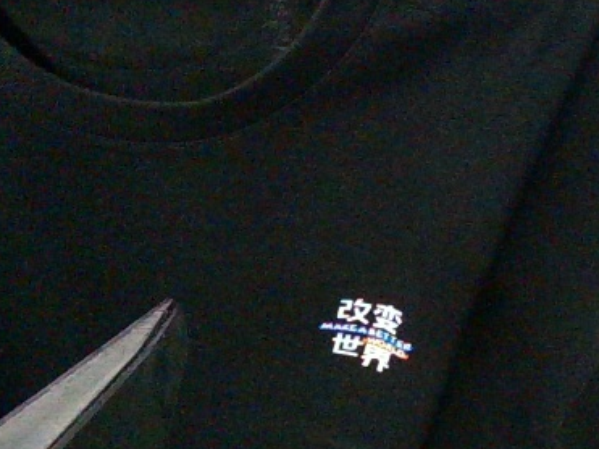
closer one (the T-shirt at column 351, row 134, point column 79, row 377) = point column 79, row 377
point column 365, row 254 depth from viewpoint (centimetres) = 27.3
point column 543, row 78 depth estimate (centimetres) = 23.3
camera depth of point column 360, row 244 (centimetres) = 27.1
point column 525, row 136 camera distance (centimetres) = 24.0
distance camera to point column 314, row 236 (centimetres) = 27.0
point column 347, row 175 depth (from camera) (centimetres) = 25.9
